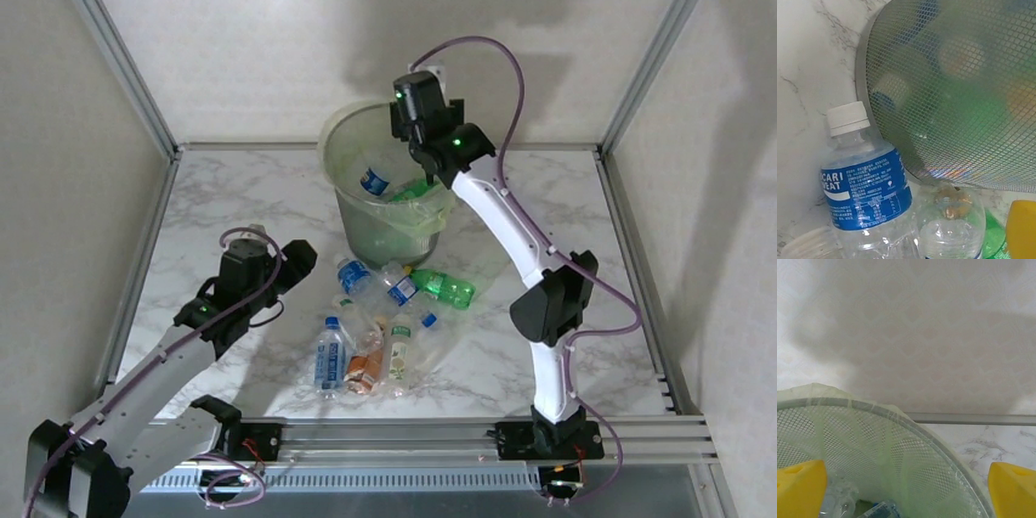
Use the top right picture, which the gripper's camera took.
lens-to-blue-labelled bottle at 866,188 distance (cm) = 23
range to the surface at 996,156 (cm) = 23
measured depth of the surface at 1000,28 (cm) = 20
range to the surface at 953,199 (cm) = 29
